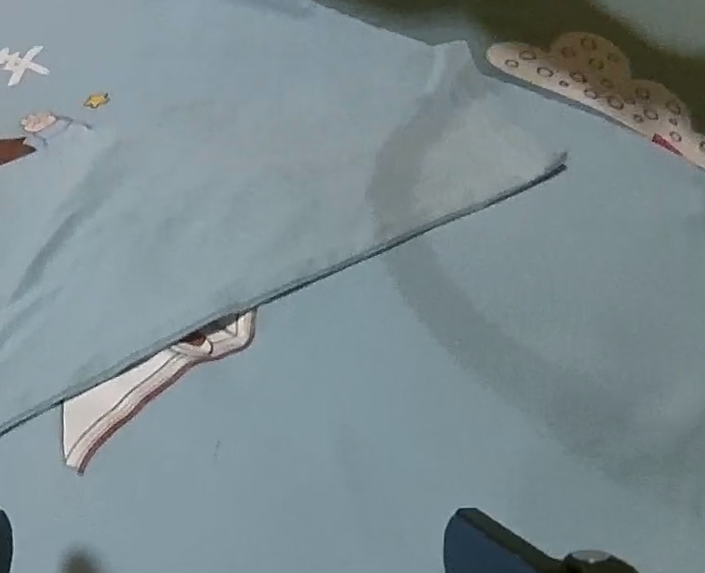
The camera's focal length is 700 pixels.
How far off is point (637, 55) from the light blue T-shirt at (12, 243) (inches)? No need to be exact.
It comes to 13 in.
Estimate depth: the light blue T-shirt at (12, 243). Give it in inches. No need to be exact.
Roughly 9 in.
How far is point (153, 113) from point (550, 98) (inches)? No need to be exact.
Around 7 in.
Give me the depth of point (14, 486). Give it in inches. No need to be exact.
7 in, roughly.
